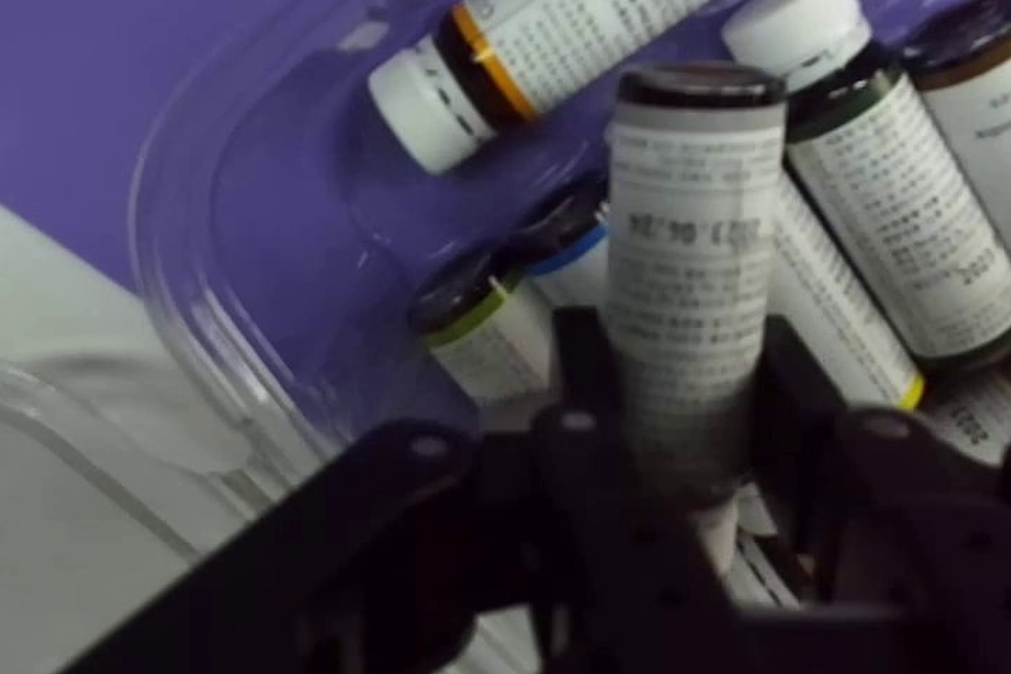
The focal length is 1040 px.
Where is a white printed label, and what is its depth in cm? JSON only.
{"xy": [696, 231], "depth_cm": 14.3}
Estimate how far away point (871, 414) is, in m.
0.13
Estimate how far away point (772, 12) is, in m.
0.17
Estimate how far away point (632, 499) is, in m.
0.10
